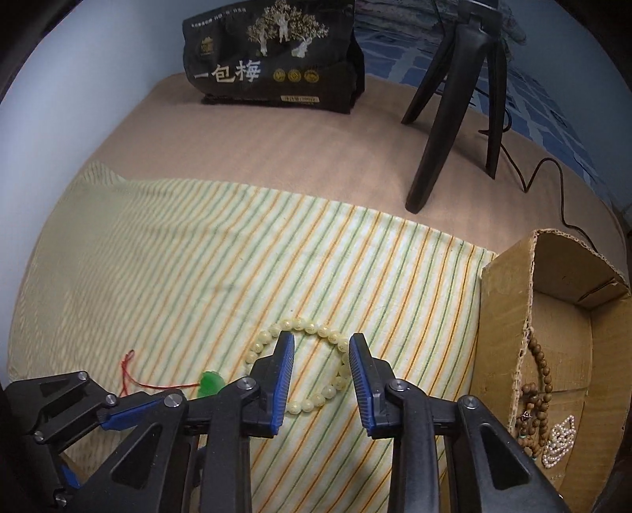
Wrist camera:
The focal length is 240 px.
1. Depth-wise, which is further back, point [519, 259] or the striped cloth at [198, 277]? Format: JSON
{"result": "striped cloth at [198, 277]"}
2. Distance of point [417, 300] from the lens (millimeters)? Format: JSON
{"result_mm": 145}
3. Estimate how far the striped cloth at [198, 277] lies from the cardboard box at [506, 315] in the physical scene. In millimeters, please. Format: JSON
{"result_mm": 192}
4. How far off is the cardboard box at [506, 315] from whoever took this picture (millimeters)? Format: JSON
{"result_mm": 94}
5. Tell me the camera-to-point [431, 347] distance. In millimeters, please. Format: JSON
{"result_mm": 133}
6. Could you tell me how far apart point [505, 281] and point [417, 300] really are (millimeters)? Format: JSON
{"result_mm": 58}
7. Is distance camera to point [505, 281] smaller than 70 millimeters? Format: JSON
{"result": false}
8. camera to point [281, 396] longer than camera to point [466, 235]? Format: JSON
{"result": false}
